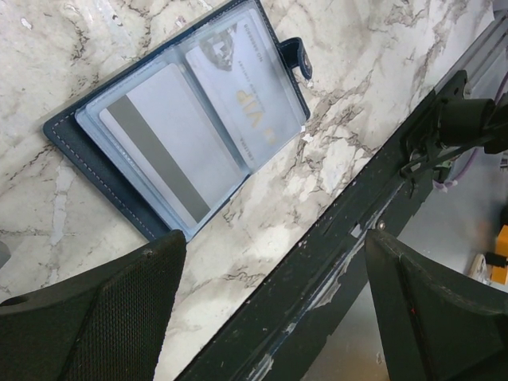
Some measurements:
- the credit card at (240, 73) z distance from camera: 22.5cm
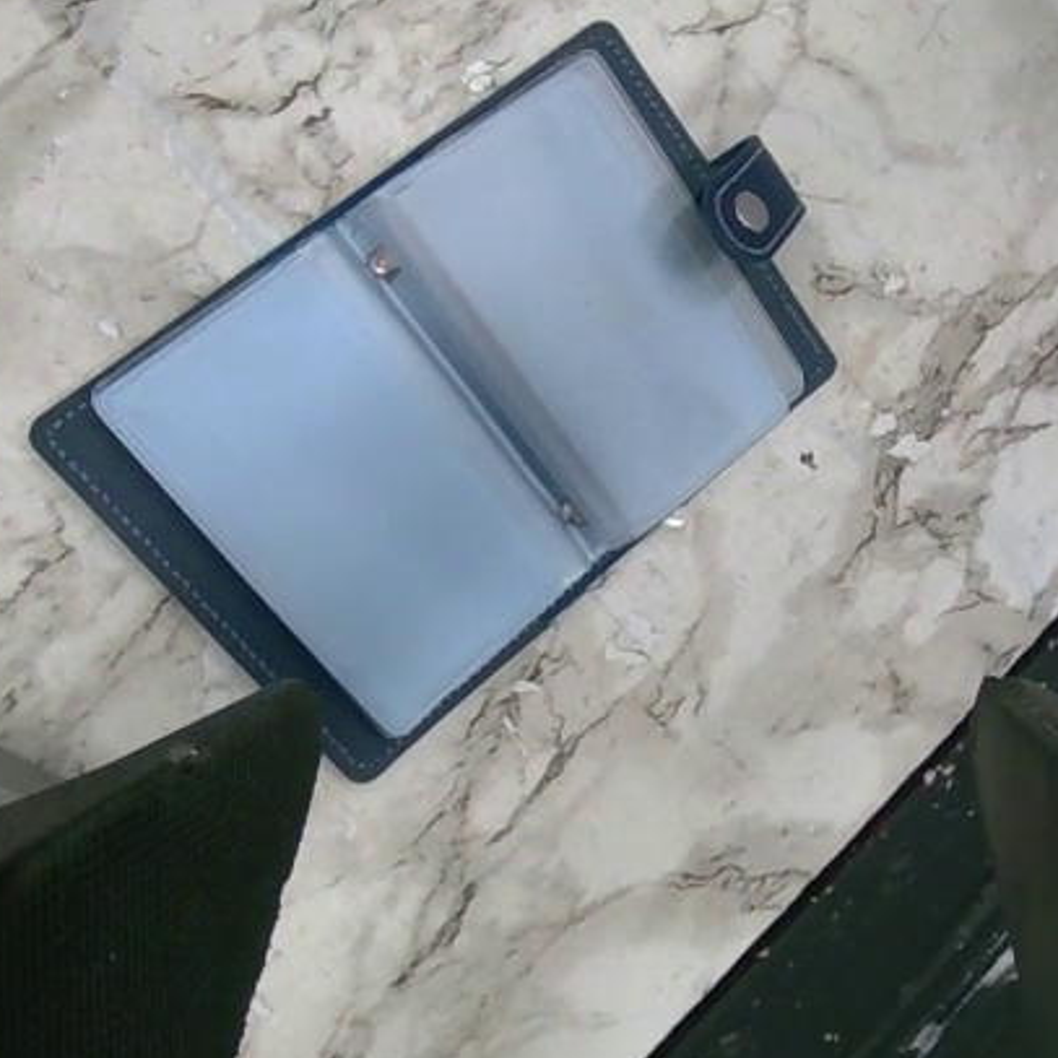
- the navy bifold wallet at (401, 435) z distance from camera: 24.9cm
